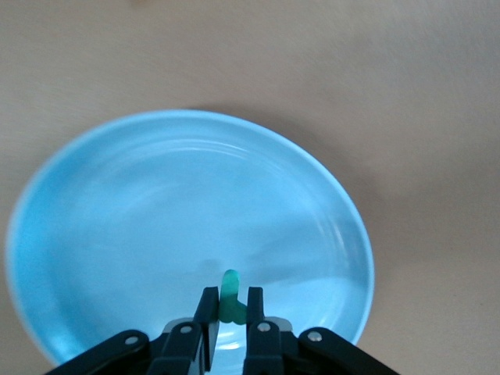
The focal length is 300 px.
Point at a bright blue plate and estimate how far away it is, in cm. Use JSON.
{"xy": [117, 234], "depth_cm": 17.1}
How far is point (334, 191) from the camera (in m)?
0.150
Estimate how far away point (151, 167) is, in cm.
15.9
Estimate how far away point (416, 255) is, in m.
0.184
